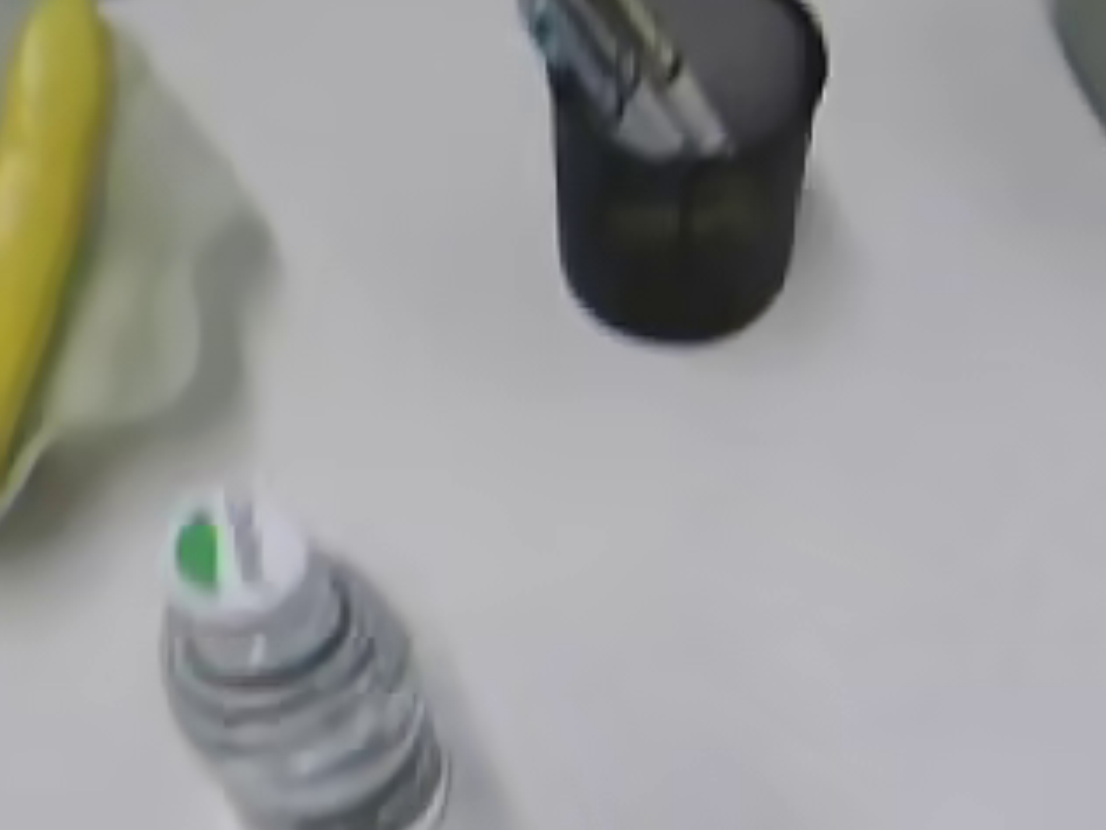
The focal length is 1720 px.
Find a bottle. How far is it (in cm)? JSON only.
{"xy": [295, 691], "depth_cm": 36.9}
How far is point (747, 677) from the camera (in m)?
0.52
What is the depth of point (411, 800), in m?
0.44
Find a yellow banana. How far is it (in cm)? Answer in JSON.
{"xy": [8, 281], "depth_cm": 51.3}
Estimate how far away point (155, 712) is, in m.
0.51
